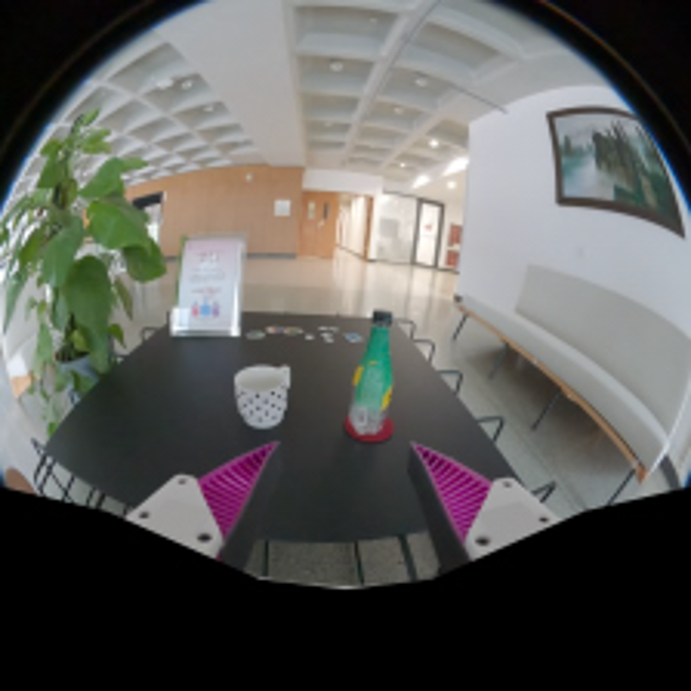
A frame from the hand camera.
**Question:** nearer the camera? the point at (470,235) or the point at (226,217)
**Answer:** the point at (470,235)

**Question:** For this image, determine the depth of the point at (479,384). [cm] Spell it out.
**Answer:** one hundred forty-six centimetres

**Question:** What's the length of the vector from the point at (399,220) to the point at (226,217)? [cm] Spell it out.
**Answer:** four hundred eighty-four centimetres

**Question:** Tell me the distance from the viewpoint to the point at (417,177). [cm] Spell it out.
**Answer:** six hundred twenty-four centimetres

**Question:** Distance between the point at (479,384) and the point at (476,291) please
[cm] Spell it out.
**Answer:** two hundred twenty-three centimetres

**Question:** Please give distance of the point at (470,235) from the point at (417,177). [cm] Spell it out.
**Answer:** four hundred twenty-eight centimetres

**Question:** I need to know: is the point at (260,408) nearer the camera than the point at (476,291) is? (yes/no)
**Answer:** yes

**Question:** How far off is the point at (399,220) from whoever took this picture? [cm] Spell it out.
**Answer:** six hundred ninety-one centimetres

